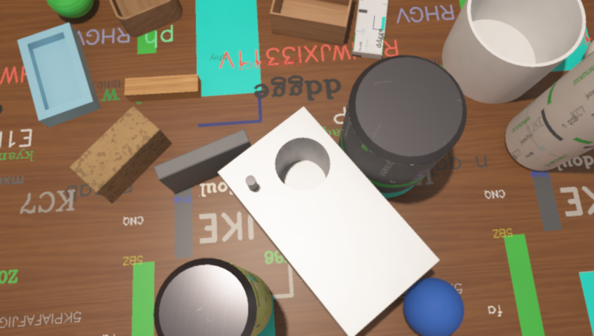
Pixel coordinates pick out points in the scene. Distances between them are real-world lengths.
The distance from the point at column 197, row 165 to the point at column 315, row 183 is 4 inches.
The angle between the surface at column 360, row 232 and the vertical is 90°.
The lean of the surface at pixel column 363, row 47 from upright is 90°.
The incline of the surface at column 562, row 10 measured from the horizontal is 89°.
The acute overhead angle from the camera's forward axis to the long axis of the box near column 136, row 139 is 44°.
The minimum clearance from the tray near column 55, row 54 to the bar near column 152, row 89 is 1 inch.
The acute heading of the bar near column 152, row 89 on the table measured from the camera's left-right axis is 3°.
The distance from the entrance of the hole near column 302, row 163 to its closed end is 2 inches.
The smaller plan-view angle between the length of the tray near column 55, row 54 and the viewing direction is 19°.
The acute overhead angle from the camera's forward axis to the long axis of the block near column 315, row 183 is 37°.
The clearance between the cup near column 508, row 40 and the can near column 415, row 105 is 2 inches.
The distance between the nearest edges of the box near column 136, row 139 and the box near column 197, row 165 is 1 inch.
